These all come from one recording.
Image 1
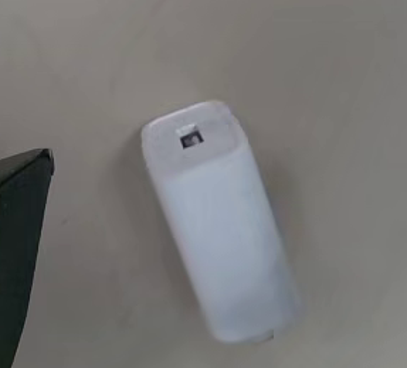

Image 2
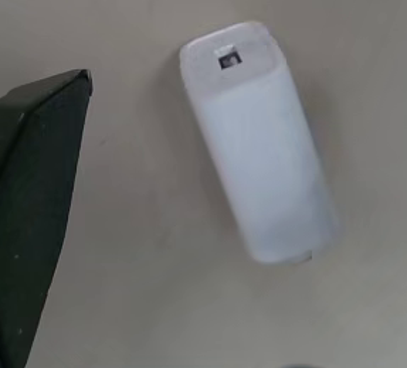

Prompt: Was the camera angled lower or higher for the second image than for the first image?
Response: Lower

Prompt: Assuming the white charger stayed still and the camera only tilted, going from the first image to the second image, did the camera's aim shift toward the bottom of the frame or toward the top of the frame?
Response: Toward the bottom of the frame

